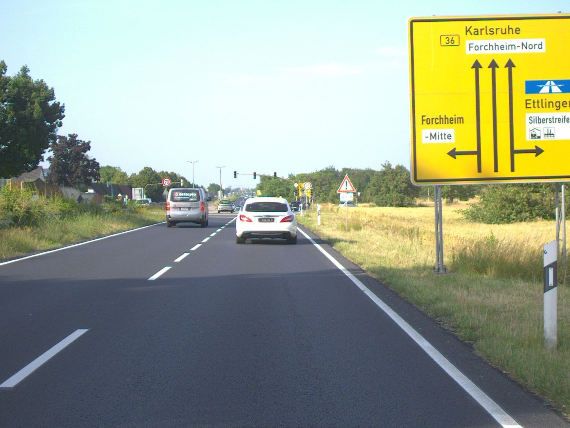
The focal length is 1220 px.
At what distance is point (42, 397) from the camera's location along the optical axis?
29.7 feet

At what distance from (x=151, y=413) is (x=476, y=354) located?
4.15 metres

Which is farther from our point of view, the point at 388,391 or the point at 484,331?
the point at 484,331

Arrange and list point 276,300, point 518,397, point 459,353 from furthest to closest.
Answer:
point 276,300 → point 459,353 → point 518,397

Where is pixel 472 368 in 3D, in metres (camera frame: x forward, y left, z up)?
(10.70, -1.65, -1.34)

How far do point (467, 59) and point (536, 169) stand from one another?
98.8 inches

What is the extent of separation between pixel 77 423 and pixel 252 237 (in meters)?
28.7

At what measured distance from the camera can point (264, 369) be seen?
34.9 feet

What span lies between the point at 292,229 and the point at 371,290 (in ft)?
56.3

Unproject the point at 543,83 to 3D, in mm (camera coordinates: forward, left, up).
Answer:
(23755, -5026, 2520)

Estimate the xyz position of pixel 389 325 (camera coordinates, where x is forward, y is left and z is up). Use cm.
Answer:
(1410, -120, -127)

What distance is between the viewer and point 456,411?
28.4 feet

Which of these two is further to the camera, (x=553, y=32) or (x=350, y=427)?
(x=553, y=32)

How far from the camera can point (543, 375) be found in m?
9.79

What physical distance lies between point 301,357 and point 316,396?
82.7 inches

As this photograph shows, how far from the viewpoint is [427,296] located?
17.2 metres

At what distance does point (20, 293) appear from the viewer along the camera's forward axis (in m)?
18.4

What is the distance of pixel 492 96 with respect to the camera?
23750 mm

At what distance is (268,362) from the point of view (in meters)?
10.9

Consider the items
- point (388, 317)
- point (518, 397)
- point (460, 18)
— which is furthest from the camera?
point (460, 18)

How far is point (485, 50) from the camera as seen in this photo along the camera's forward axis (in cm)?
2373

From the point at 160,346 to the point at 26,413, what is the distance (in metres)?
3.79

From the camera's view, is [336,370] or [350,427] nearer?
[350,427]
